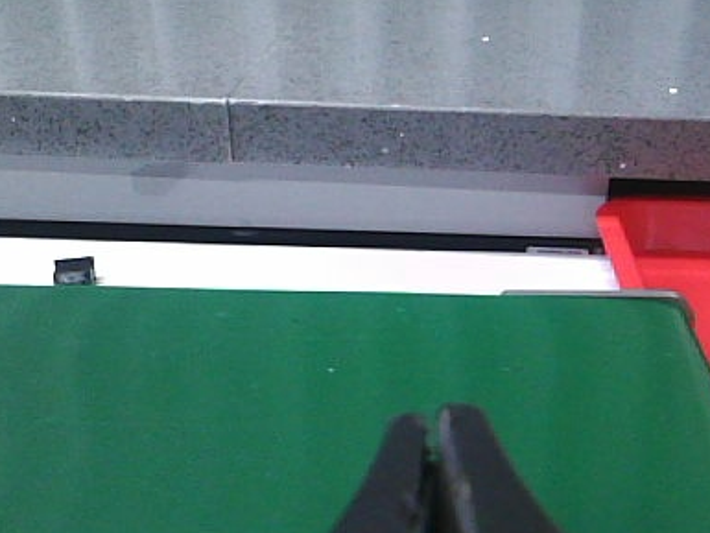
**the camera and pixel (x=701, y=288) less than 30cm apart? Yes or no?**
no

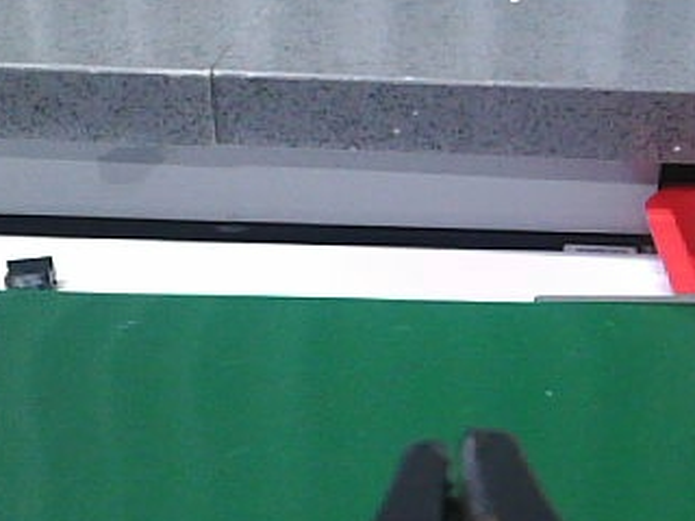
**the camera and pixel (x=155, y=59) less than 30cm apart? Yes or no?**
no

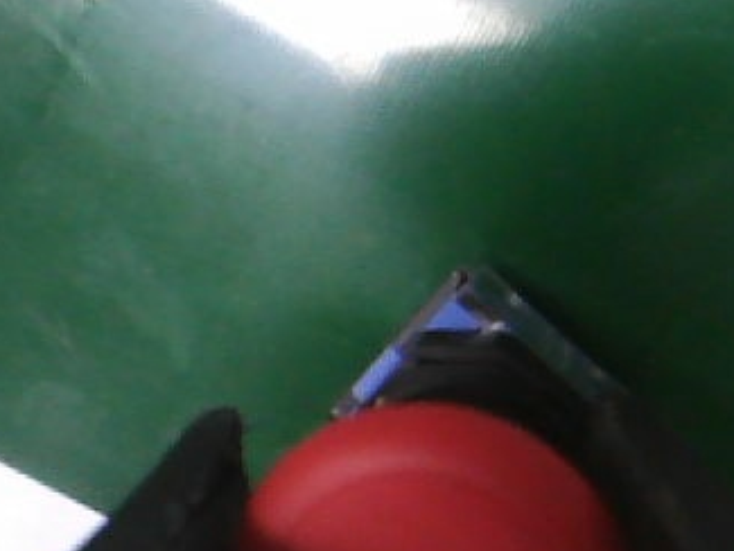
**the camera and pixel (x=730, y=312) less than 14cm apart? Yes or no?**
no

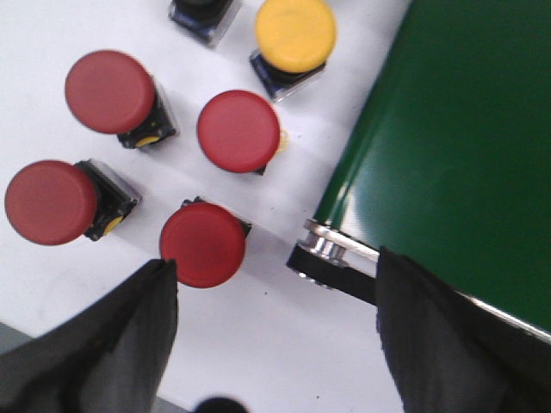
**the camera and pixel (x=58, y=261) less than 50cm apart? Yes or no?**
yes

